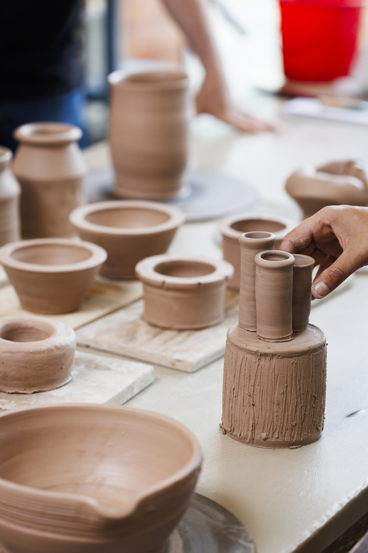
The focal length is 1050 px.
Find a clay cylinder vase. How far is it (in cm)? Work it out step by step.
Location: (148, 133)
Edges: (147, 198), (150, 72)
Size in the image = √((150 - 147)² + (198 - 72)²) = 126 px
Actual size ≈ 19.7 cm
Distance from the camera = focal length × actual size / size in the image = 1050 × 19.7 / 126 = 164.2 cm
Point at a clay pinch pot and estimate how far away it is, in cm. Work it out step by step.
Location: (127, 231)
Edges: (78, 234), (182, 224)
Size in the image = √((182 - 78)² + (234 - 224)²) = 104 px
Actual size ≈ 14.1 cm
Distance from the camera = focal length × actual size / size in the image = 1050 × 14.1 / 104 = 142.4 cm
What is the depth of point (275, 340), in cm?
108.0
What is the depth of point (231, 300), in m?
1.374
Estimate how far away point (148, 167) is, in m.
1.652
